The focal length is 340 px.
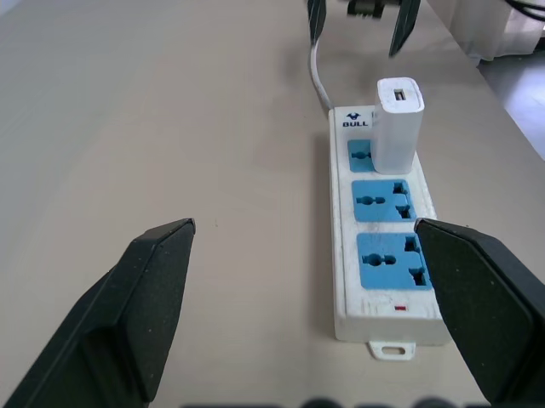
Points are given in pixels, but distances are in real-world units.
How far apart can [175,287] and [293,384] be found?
112mm

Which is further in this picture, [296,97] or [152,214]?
[296,97]

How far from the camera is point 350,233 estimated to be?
183mm

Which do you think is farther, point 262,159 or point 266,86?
point 266,86

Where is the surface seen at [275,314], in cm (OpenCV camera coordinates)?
(0.2, 6.2, 19.1)

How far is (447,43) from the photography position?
375mm

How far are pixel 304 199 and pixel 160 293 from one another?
181mm

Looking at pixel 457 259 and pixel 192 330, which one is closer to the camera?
pixel 457 259

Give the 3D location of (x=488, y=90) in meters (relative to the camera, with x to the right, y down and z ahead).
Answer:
(0.203, -0.109, 0.312)

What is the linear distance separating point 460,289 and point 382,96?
0.139 m

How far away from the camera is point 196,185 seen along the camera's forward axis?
0.876 ft

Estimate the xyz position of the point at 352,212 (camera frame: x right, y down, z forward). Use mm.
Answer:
(46, 4, 193)

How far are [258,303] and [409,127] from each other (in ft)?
0.432

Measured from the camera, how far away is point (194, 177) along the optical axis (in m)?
0.273

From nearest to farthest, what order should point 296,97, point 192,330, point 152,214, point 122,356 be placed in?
1. point 122,356
2. point 192,330
3. point 152,214
4. point 296,97

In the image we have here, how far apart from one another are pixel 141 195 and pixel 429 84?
288 millimetres

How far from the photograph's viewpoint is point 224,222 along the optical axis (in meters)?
0.241

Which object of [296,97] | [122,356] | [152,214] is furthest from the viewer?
[296,97]

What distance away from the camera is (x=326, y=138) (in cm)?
29.0

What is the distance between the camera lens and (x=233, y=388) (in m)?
0.167

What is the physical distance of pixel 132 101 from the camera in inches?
14.21

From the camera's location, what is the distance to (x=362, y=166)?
21.7 centimetres

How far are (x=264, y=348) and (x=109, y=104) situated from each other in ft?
1.035
